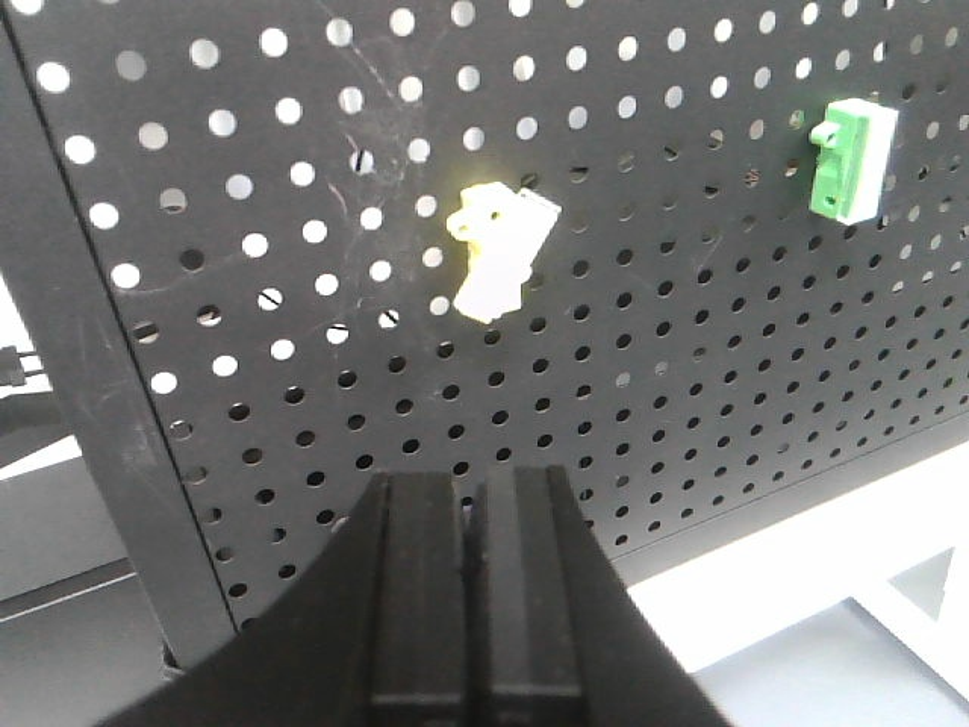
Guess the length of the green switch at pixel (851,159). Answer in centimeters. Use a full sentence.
The estimated length of the green switch at pixel (851,159) is 3.8 centimetres.
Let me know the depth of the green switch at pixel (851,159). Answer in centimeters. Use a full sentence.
The scene depth at the green switch at pixel (851,159) is 23.8 centimetres.
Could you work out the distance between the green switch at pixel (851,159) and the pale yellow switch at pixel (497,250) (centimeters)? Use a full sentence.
A straight line from the green switch at pixel (851,159) to the pale yellow switch at pixel (497,250) would be 12.1 centimetres long.
